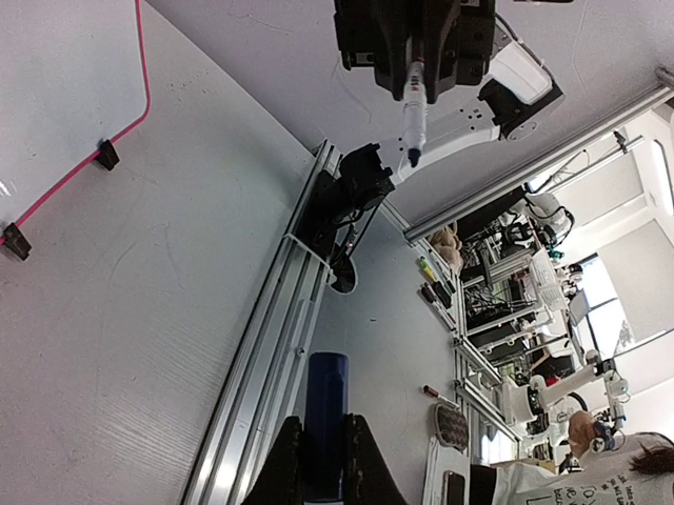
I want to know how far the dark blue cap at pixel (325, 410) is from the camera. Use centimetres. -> About 8.3 cm.
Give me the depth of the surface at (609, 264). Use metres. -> About 3.791 m.
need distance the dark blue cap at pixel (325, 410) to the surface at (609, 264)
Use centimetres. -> About 529.4 cm.
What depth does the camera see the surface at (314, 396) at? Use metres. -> About 0.087 m.
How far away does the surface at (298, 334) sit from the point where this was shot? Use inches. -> About 18.5 in.
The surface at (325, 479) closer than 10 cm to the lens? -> Yes.
